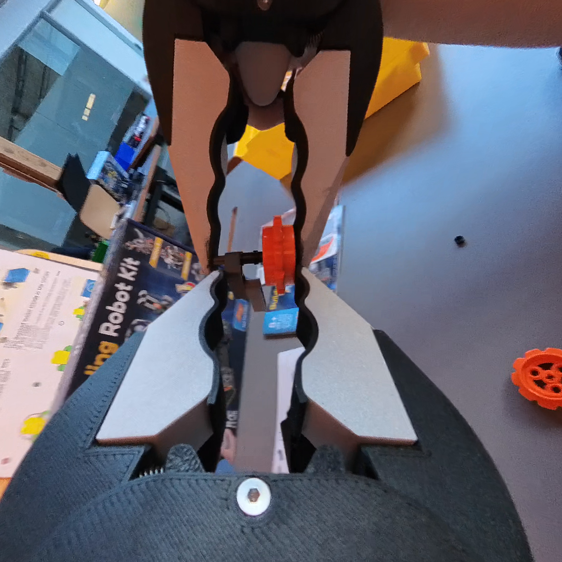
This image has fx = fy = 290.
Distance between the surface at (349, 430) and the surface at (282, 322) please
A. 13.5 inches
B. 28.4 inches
A. 13.5 inches
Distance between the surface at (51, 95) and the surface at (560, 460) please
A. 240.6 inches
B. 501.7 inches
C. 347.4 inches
A. 240.6 inches
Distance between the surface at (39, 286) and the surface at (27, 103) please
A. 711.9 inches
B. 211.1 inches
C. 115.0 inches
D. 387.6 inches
B. 211.1 inches
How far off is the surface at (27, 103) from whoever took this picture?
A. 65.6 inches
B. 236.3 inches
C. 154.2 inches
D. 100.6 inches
C. 154.2 inches
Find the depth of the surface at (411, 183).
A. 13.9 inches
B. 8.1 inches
A. 13.9 inches
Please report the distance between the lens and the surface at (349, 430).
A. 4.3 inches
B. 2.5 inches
B. 2.5 inches
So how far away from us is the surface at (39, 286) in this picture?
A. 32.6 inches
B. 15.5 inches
B. 15.5 inches
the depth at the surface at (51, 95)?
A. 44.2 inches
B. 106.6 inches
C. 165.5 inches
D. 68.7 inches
C. 165.5 inches
